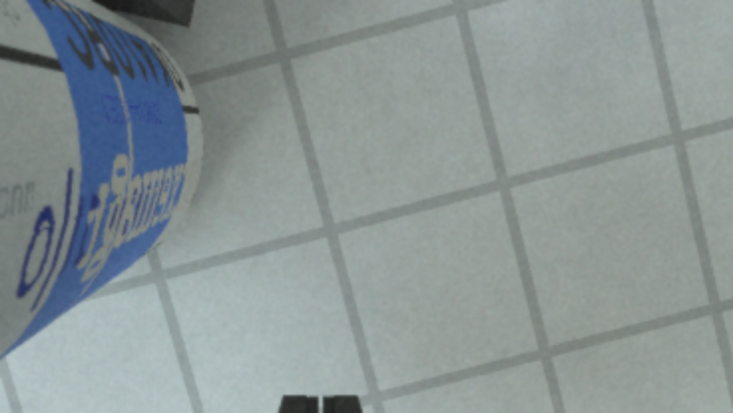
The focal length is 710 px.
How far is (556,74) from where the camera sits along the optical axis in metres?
0.178

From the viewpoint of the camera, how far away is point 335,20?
6.82 inches

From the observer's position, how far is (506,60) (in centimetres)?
17.7

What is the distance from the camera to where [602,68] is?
17.8 centimetres

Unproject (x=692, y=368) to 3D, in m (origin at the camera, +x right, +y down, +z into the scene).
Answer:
(0.083, 0.041, 0.188)

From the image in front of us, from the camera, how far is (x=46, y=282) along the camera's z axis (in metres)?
0.082

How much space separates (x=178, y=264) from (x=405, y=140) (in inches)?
2.56

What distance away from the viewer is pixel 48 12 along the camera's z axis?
88mm

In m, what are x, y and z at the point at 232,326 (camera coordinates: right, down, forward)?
(-0.034, 0.030, 0.180)

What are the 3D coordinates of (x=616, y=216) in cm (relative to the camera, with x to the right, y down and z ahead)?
(6.3, 0.2, 18.3)

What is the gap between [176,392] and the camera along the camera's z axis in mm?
181

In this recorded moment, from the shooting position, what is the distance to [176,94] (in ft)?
0.481

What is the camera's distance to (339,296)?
0.181 metres

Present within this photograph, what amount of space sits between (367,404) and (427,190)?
57 mm
